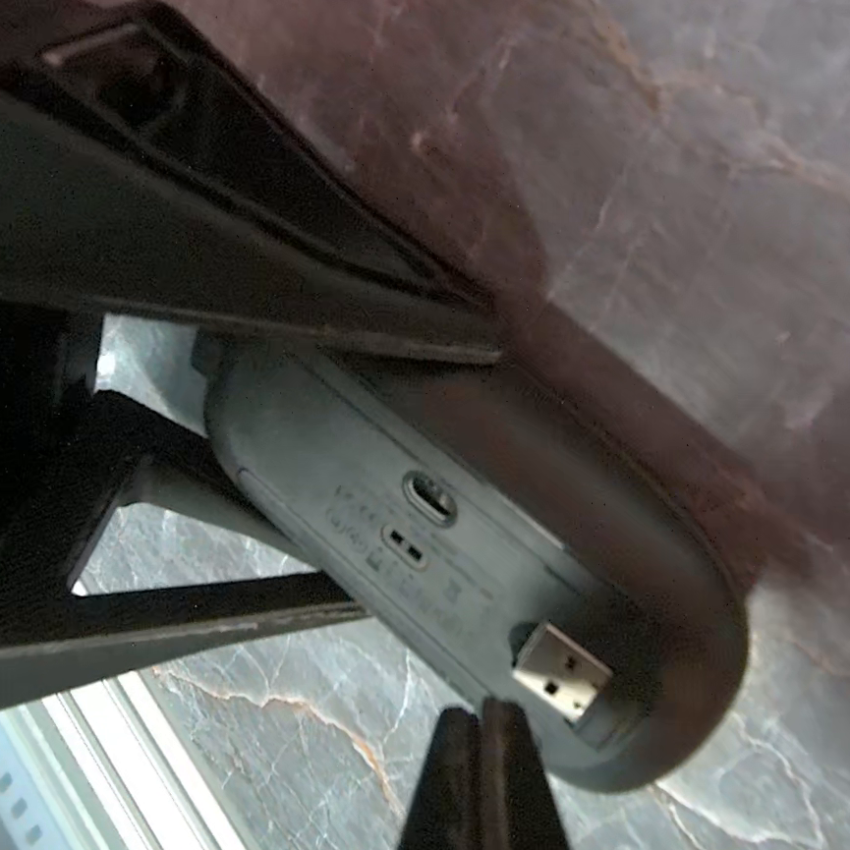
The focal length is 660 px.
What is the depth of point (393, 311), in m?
0.101
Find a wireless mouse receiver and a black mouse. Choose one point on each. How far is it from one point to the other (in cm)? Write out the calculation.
Wireless mouse receiver: at (557, 667), depth ≈ 10.7 cm
Black mouse: at (463, 505), depth ≈ 11.0 cm
Difference in the image plane ≈ 2.9 cm
Depth difference = 11.0 - 10.7 = 0.3 cm
Distance = sqrt(difference in the image plane^2 + depth difference^2) = sqrt(2.9^2 + 0.3^2) = 2.9 cm
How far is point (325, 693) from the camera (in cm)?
17.1
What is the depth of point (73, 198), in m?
0.075
